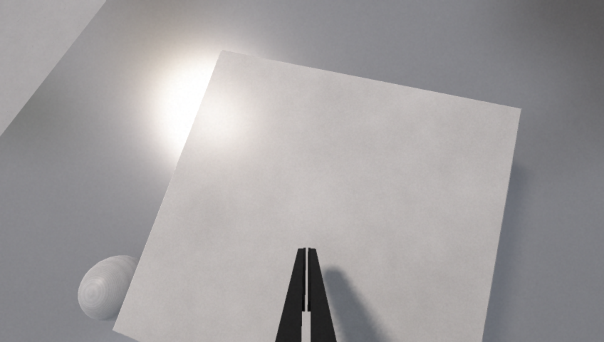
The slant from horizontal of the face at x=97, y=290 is 11°.
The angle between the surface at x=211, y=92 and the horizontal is 0°.
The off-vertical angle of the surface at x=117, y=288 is 51°.
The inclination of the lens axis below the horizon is 75°.
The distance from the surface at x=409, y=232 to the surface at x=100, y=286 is 8 in.
